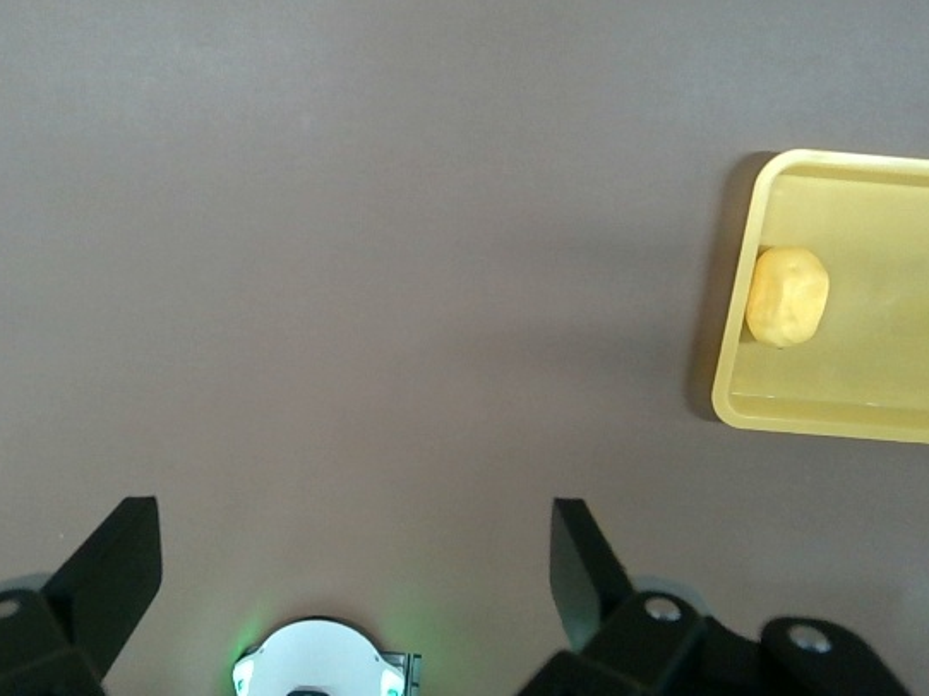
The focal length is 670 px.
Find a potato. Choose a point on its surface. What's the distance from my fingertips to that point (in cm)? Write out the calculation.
Where the fingertips would meet: pixel (356, 543), depth ≈ 16.4 cm
Potato: pixel (791, 285), depth ≈ 57.2 cm
Ahead = object depth - fingertip depth = 57.2 - 16.4 = 40.8 cm
Right of the fingertips ≈ 35.1 cm
Down from the fingertips ≈ -6.8 cm
Straight-line distance = √(ahead² + right² + down²) = √(40.8² + 35.1² + (-6.8)²) = 54.2 cm
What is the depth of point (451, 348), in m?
0.64
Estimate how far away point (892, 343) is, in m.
0.62
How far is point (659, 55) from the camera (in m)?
0.57
